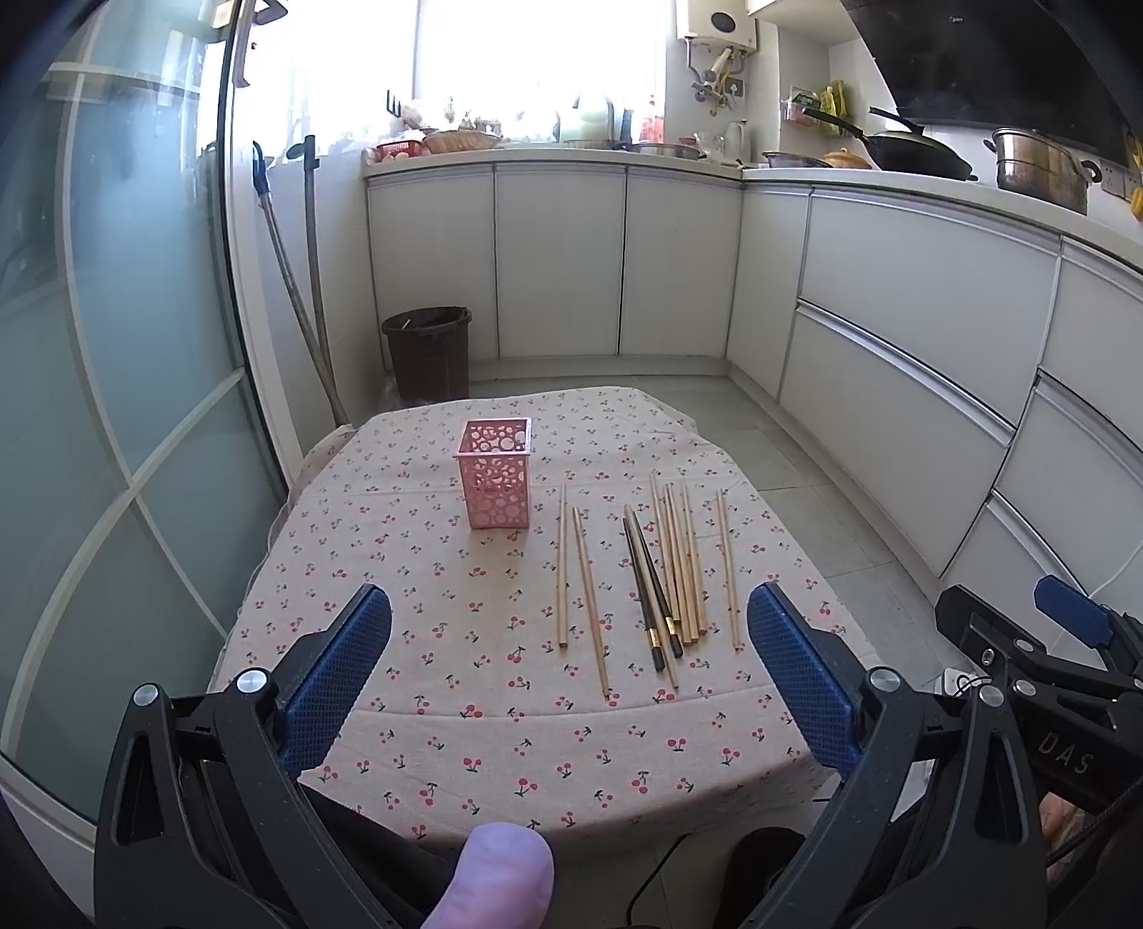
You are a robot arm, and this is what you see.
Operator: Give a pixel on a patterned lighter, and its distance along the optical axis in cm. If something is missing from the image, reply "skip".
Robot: skip
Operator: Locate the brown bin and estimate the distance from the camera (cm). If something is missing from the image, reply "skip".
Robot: <429, 352>, 110.6 centimeters
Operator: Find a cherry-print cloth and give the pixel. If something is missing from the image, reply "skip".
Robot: <443, 644>
